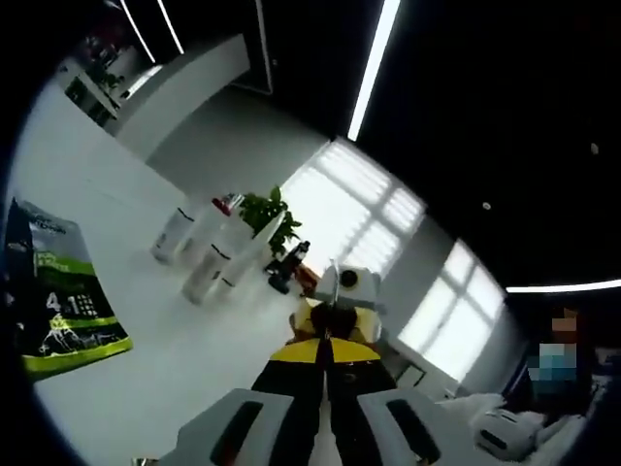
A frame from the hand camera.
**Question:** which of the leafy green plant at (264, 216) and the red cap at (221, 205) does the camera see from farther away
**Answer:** The leafy green plant

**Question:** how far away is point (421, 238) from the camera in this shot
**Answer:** Approx. 8.2 feet

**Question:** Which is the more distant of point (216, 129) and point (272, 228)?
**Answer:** Point (216, 129)

